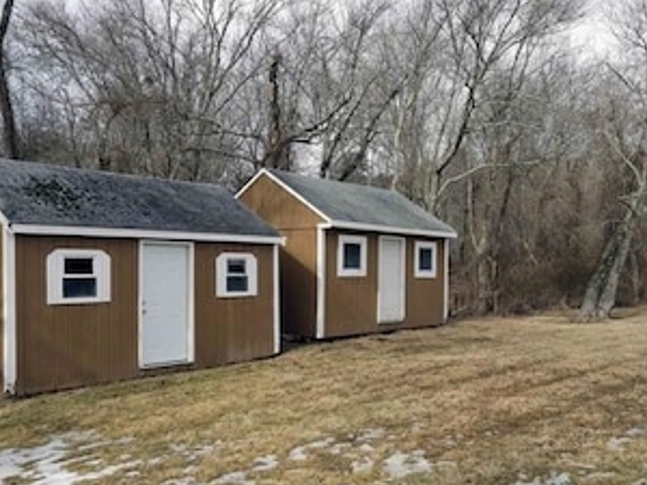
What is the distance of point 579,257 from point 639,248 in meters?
3.63

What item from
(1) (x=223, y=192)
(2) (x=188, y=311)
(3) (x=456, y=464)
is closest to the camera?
(3) (x=456, y=464)

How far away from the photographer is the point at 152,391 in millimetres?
10055

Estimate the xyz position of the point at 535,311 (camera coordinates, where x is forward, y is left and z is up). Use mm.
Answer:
(24092, -7661, -2473)

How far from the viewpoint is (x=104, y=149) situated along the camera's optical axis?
969 inches

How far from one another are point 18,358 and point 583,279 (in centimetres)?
2128

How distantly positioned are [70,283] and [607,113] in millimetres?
22163

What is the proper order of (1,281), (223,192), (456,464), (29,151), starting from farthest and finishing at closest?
(29,151)
(223,192)
(1,281)
(456,464)

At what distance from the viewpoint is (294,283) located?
1557cm

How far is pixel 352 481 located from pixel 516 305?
19.7m

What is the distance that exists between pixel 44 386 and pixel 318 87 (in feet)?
64.6

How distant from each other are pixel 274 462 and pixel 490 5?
68.7 ft

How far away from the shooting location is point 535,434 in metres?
6.66

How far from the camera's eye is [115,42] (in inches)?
1026

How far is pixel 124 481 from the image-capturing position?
5910 millimetres

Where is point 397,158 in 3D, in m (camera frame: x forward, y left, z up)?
(26.83, -2.96, 3.25)

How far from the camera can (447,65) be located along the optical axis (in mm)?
24757

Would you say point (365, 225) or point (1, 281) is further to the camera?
point (365, 225)

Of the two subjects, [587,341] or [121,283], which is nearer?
[121,283]

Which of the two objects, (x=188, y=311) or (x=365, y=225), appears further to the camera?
(x=365, y=225)

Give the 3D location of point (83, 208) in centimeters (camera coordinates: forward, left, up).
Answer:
(1107, 352, 50)

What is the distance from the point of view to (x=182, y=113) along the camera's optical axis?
25355 mm

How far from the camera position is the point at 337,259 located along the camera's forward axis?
15456mm
